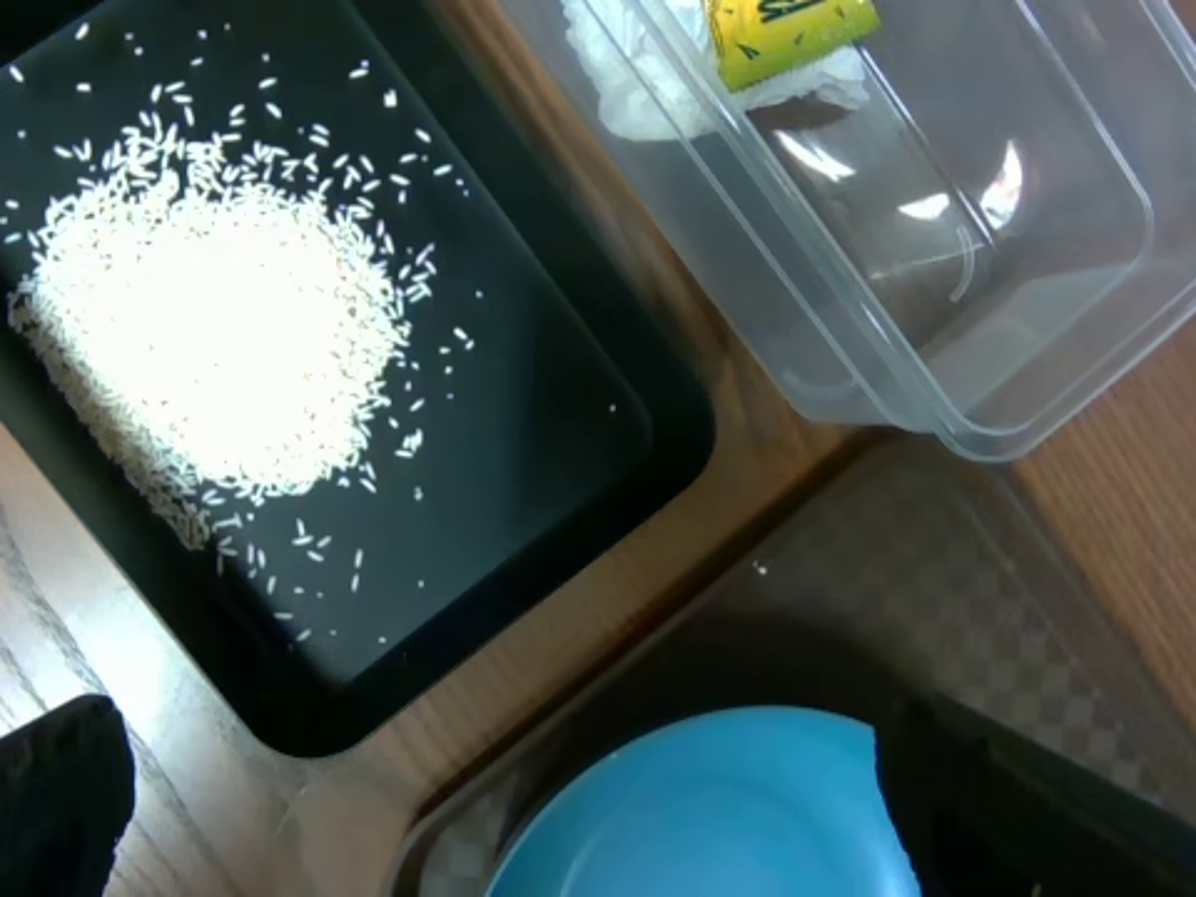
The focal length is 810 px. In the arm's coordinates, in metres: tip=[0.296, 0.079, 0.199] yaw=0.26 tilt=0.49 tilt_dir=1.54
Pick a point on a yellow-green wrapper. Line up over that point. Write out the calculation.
Yellow-green wrapper: at (778, 36)
Where the gripper would land: (409, 548)
Gap right in the picture ≈ 0.122 m
Gap up in the picture ≈ 0.181 m
Picture right, in the arm's axes = (cos(yaw), sin(yaw)) = (cos(0.26), sin(0.26)) = (0.966, 0.257)
Picture up, in the arm's axes = (-sin(yaw), cos(yaw)) = (-0.257, 0.966)
Move = gap right × picture right + gap up × picture up = 0.122 × (0.966, 0.257) + 0.181 × (-0.257, 0.966) = (0.071, 0.206) m
Goal = tip + move = (0.296, 0.079) + (0.071, 0.206) = (0.367, 0.285) m
Length of the move = √(0.071² + 0.206²) = 0.218 m
Lined up before moving (within 0.02 m)? 0.218 ≥ 0.02, so no
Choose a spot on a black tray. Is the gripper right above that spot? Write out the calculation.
Black tray: at (574, 432)
Where the gripper would land: (409, 548)
Gap right in the picture ≈ 0.061 m
Gap up in the picture ≈ 0.044 m
Picture right, in the arm's axes = (cos(yaw), sin(yaw)) = (cos(0.26), sin(0.26)) = (0.966, 0.257)
Picture up, in the arm's axes = (-sin(yaw), cos(yaw)) = (-0.257, 0.966)
Move = gap right × picture right + gap up × picture up = 0.061 × (0.966, 0.257) + 0.044 × (-0.257, 0.966) = (0.048, 0.058) m
Goal = tip + move = (0.296, 0.079) + (0.048, 0.058) = (0.344, 0.137) m
Length of the move = √(0.048² + 0.058²) = 0.075 m
Lined up (within 0.02 m)? 0.075 ≥ 0.02, so no
